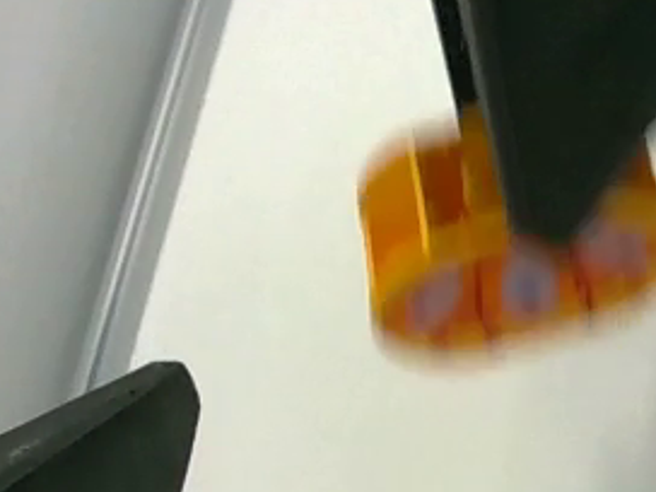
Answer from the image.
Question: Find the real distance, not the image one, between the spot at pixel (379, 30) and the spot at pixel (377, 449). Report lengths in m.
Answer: 0.212 metres

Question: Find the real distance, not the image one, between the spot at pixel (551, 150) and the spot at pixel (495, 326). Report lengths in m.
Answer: 0.045 metres

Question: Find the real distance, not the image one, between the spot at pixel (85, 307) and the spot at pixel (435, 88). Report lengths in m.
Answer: 0.246 metres

